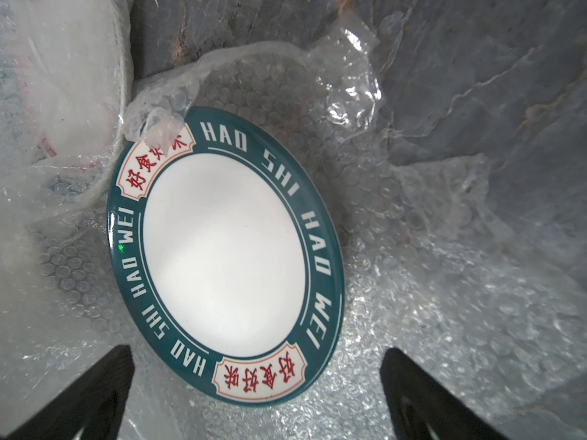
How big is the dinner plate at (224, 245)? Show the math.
Physical size ≈ 17.9 cm
Opposite edges: (166, 152), (302, 391)
Apparent size = sqrt((302 - 166)^2 + (391 - 152)^2) = 275 px
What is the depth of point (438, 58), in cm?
11.6
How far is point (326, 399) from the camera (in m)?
0.179
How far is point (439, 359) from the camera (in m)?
0.140
